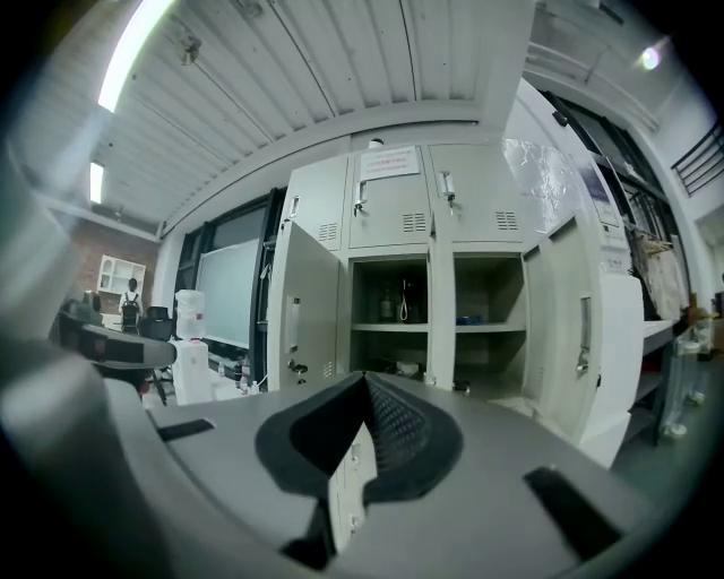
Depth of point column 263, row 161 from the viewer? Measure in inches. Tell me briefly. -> Around 56.0 inches.
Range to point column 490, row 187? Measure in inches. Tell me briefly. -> Around 17.2 inches.
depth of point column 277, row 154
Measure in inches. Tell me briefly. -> The depth is 53.8 inches.
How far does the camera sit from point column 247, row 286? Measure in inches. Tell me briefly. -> Looks like 67.9 inches.
